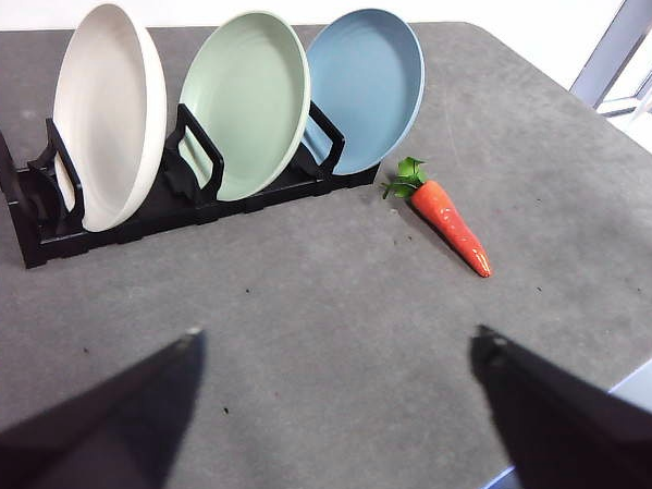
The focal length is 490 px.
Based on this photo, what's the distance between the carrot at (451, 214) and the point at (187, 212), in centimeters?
Close to 30.5 cm.
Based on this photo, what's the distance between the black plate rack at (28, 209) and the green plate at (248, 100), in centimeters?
Close to 24.1 cm.
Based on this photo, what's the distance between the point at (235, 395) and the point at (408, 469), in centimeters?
Close to 15.3 cm.
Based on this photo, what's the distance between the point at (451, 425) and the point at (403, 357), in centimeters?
Close to 7.2 cm.
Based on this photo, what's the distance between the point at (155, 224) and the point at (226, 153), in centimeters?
Close to 11.6 cm.
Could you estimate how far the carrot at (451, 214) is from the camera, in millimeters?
That's 594 mm.
